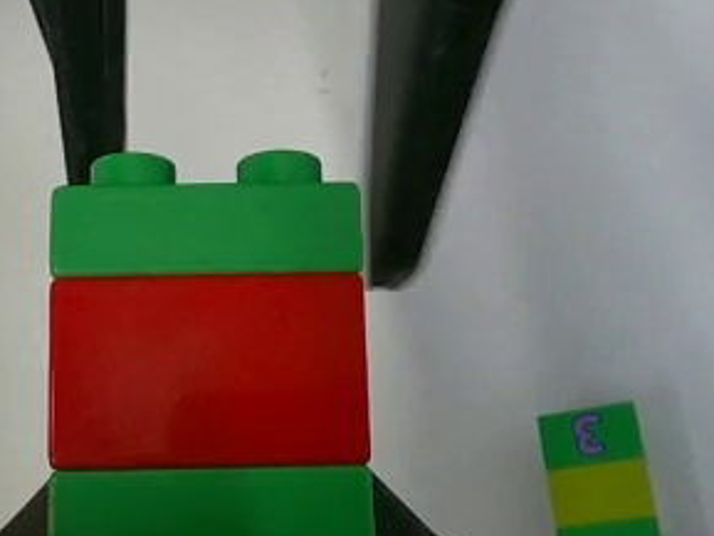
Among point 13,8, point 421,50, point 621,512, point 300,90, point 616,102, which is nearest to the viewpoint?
point 421,50

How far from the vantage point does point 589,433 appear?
332 mm

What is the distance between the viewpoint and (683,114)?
0.387 meters

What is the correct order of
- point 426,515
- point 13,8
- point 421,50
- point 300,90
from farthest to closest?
point 13,8, point 300,90, point 426,515, point 421,50

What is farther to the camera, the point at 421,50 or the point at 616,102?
the point at 616,102

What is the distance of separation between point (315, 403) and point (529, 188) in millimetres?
315

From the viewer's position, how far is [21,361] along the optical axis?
1.489ft

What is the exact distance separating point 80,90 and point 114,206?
0.030 m

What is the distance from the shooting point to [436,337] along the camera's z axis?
0.390 m

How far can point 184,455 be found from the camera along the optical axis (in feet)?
0.299

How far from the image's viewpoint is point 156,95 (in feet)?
1.564

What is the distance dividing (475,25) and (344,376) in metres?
0.051

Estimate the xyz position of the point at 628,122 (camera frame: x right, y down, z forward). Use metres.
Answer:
(0.103, -0.055, 0.393)

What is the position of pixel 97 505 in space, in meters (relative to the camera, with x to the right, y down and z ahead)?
(-0.025, 0.023, 0.089)

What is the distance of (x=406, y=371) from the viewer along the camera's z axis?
0.390 metres

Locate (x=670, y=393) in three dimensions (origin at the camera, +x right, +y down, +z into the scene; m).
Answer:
(0.110, 0.045, 0.356)

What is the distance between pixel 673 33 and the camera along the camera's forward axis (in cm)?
39.9

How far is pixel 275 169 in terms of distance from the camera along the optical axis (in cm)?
10.2

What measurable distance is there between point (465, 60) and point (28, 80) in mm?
435

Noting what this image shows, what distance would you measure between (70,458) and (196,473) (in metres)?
0.012

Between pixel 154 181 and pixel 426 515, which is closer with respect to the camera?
pixel 154 181

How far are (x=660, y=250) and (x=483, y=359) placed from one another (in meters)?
0.075

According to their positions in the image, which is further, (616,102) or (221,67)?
(221,67)
